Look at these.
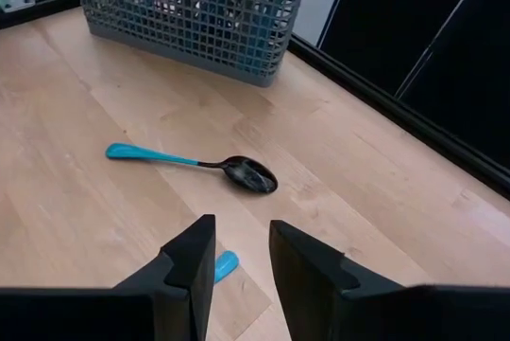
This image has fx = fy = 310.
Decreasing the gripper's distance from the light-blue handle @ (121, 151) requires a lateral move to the left.
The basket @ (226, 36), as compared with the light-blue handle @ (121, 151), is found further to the right in the image.
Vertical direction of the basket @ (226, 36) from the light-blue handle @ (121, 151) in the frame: up
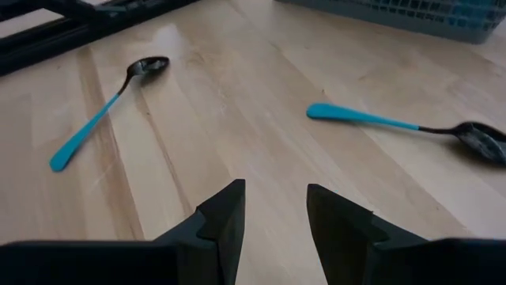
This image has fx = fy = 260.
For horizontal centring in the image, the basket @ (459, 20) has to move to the left.
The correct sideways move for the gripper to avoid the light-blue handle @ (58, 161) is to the right.
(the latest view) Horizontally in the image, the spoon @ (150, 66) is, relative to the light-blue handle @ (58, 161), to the right.
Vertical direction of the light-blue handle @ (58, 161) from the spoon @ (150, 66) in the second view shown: down
